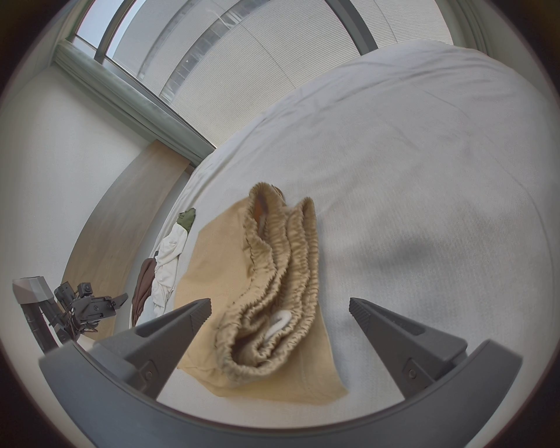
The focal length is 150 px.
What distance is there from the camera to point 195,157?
116.3 centimetres

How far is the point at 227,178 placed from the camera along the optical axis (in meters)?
0.441

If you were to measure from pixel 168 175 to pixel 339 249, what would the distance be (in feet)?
4.481

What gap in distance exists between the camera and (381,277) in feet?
0.308

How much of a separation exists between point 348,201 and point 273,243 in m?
0.086

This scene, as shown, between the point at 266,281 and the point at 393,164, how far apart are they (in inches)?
6.58

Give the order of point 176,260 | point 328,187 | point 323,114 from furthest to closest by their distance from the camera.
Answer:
point 176,260
point 323,114
point 328,187

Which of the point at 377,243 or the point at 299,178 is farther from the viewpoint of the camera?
the point at 299,178

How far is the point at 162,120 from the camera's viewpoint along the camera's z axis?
0.833 m

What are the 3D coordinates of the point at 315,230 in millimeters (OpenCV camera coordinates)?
(31, 5, 129)

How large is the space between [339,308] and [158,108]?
1518 millimetres

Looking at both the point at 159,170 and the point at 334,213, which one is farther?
the point at 159,170

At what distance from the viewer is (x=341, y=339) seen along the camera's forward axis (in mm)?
90

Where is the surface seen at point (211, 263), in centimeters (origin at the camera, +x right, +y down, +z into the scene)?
(-9.4, 5.4, 19.4)

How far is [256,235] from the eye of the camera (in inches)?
5.11

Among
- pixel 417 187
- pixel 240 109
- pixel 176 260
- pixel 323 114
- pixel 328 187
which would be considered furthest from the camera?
pixel 240 109

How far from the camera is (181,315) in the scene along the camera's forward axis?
2.39 inches

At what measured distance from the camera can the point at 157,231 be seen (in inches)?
35.40

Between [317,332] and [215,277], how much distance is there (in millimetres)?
138

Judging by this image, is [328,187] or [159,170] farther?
[159,170]

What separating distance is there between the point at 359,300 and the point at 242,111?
1.267 metres

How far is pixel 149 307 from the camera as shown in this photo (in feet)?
1.112

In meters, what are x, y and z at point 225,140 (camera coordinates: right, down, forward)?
(-0.460, -0.711, 1.137)
